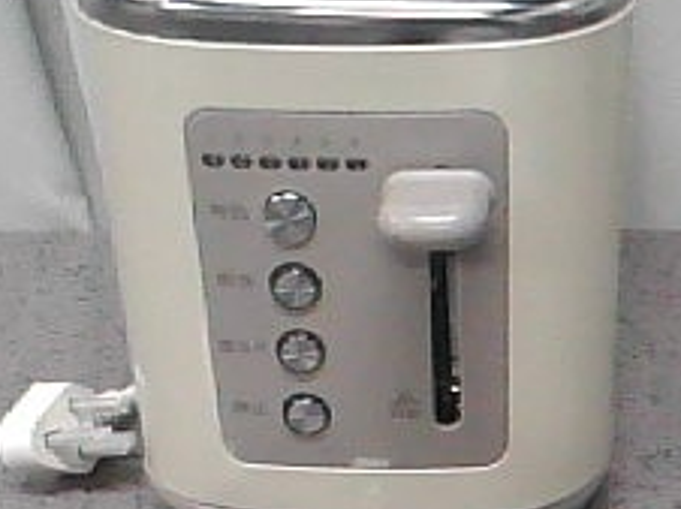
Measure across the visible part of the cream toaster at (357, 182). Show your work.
Physical span ≈ 14.0 cm
Endpoints: (106, 182), (622, 182)
Apparent span = 622 - 106 = 516 px
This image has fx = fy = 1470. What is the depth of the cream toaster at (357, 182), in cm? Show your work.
Distance from the camera = focal length · physical span / apparent span = 1470 · 14.0 / 516 = 39.9 cm
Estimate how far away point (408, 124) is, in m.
0.375
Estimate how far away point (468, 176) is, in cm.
37.7
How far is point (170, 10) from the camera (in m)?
0.367
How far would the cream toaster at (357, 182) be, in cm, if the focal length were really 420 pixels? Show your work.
Distance from the camera = focal length · physical span / apparent span = 420 · 14.0 / 516 = 11.4 cm
